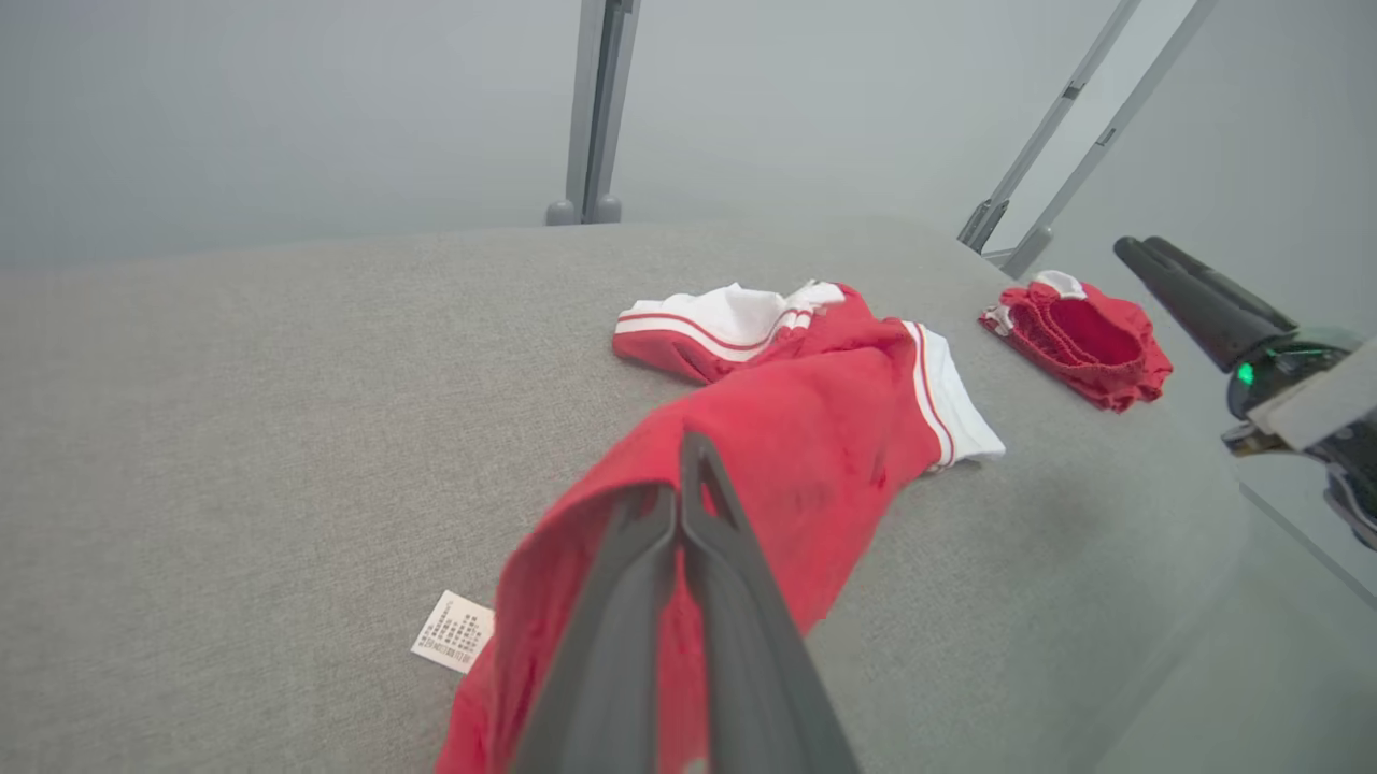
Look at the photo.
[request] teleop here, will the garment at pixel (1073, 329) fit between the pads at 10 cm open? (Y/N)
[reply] Y
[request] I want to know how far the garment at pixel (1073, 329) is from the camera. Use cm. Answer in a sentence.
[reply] The camera is separated from the garment at pixel (1073, 329) by 46.4 cm.
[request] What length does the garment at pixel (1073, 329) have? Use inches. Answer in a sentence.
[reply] The true length of the garment at pixel (1073, 329), not its pixel size, is 5.7 in.
